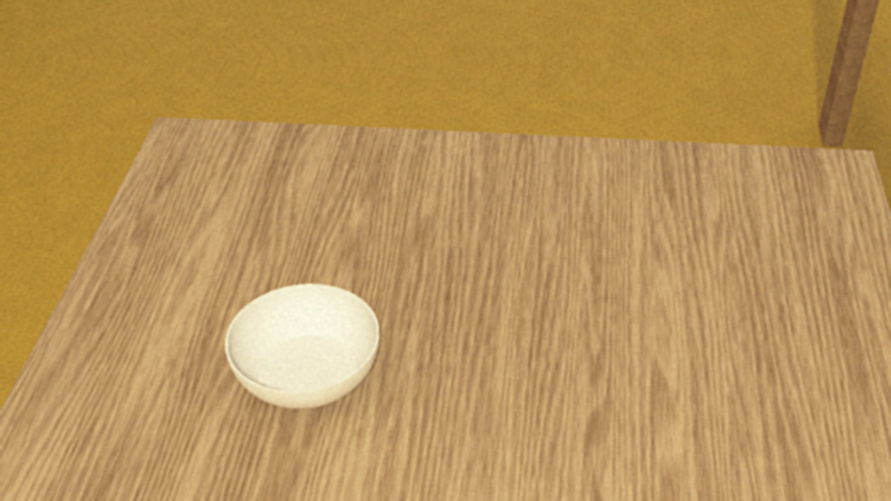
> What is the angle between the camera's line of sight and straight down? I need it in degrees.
About 49 deg
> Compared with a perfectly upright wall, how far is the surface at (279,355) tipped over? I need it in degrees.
About 90 deg
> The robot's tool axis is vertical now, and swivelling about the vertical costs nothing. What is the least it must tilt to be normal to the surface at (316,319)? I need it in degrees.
About 52 deg
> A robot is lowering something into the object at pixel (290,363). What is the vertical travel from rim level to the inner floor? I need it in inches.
About 1.0 in
